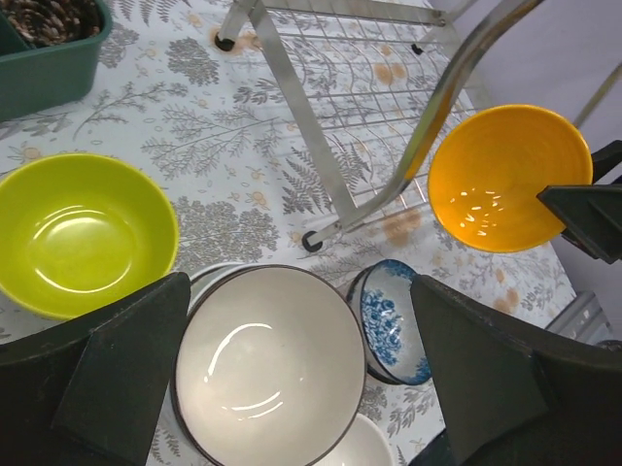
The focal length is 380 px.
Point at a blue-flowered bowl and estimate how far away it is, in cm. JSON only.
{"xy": [383, 291], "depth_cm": 40.9}
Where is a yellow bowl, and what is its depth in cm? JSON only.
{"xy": [512, 150], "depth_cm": 32.4}
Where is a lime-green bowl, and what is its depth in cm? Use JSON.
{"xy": [89, 232], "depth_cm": 27.9}
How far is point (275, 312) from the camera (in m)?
0.24
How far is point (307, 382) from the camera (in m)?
0.24
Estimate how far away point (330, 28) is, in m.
0.56
